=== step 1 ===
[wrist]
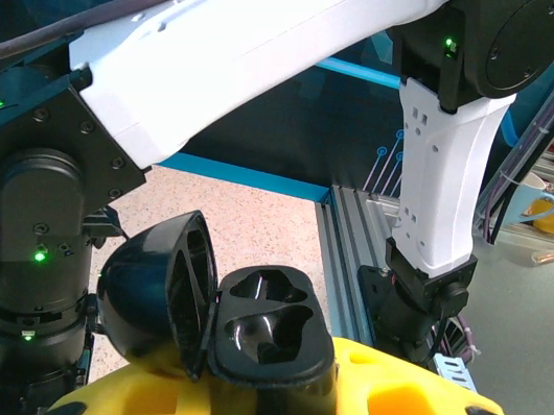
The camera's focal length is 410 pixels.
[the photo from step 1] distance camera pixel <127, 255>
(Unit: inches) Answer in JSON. {"value_in": 2.8}
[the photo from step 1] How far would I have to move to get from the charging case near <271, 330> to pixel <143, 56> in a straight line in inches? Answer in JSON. {"value_in": 5.6}
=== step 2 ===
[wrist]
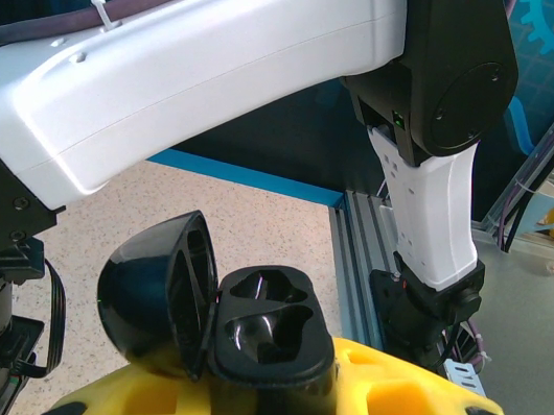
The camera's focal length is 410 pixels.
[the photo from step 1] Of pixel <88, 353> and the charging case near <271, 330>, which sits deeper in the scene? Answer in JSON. {"value": "pixel <88, 353>"}
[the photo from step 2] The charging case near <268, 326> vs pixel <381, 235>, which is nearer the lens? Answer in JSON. {"value": "charging case near <268, 326>"}
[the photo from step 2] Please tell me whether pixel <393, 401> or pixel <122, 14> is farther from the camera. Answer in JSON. {"value": "pixel <122, 14>"}
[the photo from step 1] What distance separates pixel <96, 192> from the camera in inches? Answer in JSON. {"value_in": 7.6}
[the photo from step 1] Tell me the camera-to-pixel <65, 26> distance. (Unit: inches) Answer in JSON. {"value_in": 8.1}
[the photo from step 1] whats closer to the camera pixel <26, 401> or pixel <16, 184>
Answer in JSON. {"value": "pixel <16, 184>"}
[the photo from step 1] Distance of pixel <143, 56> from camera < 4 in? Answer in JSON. {"value": false}
